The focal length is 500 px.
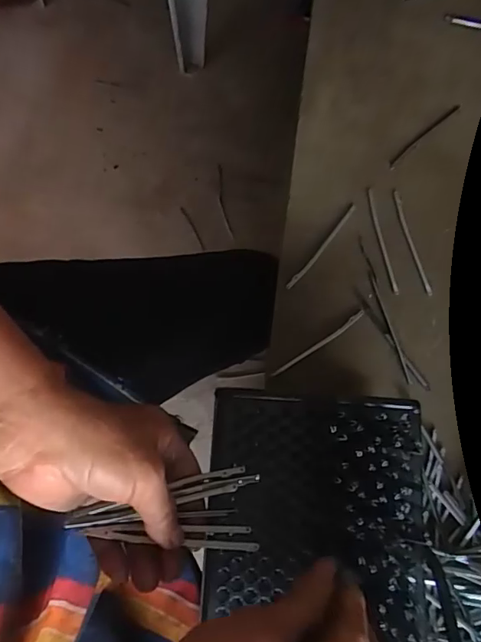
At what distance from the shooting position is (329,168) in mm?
502

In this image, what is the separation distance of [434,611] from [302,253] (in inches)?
12.60

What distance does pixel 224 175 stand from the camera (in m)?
1.06

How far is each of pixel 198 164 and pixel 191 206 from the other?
0.325ft

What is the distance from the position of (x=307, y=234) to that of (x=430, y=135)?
179 millimetres

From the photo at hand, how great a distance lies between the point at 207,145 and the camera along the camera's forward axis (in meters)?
1.07

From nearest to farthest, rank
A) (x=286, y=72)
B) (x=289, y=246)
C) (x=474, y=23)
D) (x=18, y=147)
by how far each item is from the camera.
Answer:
(x=289, y=246)
(x=474, y=23)
(x=18, y=147)
(x=286, y=72)

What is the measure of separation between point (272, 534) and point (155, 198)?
81.9 centimetres

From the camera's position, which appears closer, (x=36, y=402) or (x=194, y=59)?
(x=36, y=402)

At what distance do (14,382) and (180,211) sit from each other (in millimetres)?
825

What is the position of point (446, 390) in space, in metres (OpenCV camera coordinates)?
(0.188, 0.063, 0.457)

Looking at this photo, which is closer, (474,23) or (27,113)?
(474,23)

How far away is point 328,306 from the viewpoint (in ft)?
1.53

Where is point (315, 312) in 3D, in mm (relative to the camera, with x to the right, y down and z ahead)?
(69, -7, 463)

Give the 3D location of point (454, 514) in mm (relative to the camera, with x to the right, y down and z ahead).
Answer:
(184, 166, 431)

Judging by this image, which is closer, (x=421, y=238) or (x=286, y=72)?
(x=421, y=238)

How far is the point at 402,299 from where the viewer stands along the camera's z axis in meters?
0.47

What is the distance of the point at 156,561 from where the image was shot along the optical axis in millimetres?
299

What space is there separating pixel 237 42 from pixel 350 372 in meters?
0.93

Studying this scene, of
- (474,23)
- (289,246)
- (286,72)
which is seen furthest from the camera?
(286,72)

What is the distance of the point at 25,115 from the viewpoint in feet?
3.29

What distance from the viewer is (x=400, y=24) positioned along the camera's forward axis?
0.55 meters

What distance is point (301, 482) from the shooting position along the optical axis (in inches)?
13.73
